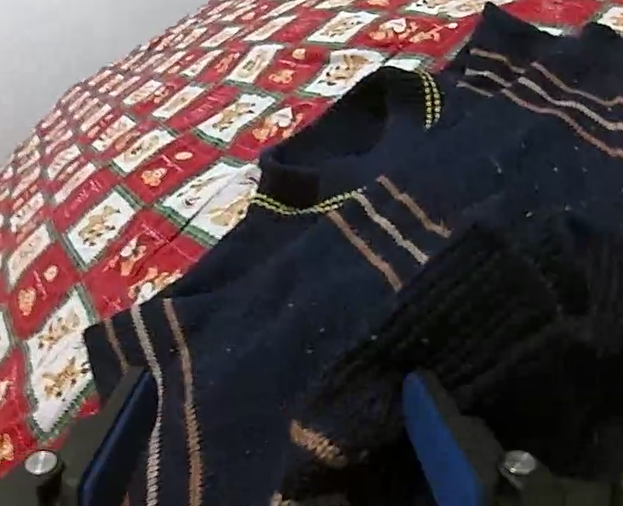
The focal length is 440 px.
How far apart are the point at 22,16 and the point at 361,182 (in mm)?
2085

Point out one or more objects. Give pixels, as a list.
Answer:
- navy knit sweater [538, 202]

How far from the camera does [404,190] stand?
240 mm

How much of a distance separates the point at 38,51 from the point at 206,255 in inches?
78.05

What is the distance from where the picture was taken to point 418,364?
0.122 metres

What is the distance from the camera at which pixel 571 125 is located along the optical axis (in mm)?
220

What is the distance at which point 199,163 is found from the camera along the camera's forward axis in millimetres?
432

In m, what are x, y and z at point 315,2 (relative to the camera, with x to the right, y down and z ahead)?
(0.013, -0.424, 0.655)

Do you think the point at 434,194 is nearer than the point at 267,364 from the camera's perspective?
No

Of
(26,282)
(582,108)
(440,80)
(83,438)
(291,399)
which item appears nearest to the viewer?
(83,438)

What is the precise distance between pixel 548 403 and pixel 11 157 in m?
1.386

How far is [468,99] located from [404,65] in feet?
0.410

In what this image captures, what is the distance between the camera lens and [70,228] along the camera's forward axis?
44.6 centimetres

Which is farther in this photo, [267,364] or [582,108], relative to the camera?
[582,108]

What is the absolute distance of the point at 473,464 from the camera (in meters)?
0.071

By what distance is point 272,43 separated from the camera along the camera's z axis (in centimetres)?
56.5

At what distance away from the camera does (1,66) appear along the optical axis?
1.470 metres

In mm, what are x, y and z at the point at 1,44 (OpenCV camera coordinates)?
(-1377, -965, 1445)
